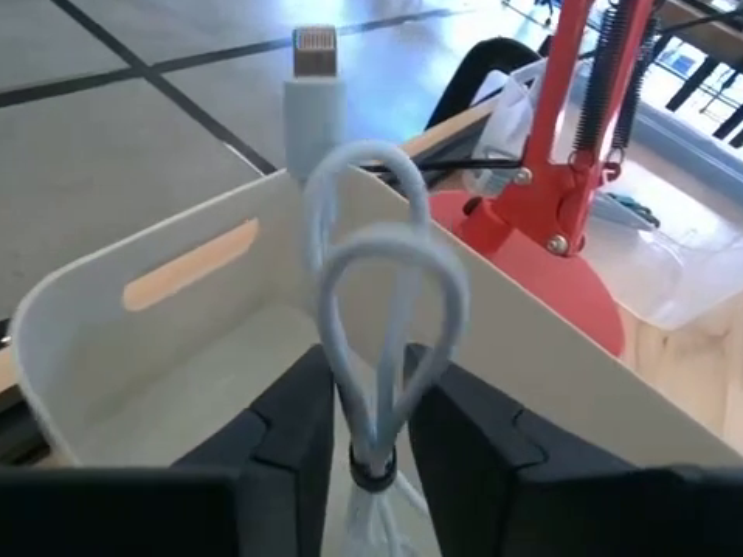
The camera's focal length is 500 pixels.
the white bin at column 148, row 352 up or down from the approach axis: down
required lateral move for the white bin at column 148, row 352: left
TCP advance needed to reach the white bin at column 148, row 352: 0.075 m
